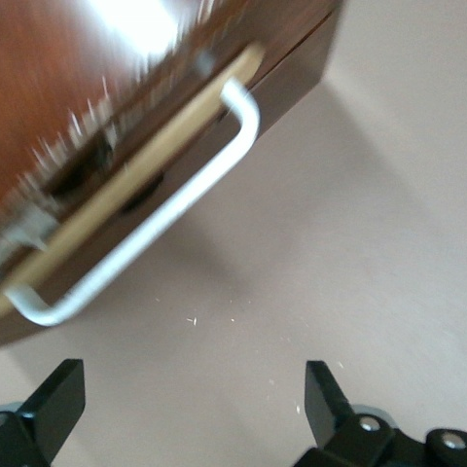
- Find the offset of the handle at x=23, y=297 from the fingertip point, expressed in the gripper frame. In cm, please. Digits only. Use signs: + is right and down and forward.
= -9.4, -2.7, 3.9
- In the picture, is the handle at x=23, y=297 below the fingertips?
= no
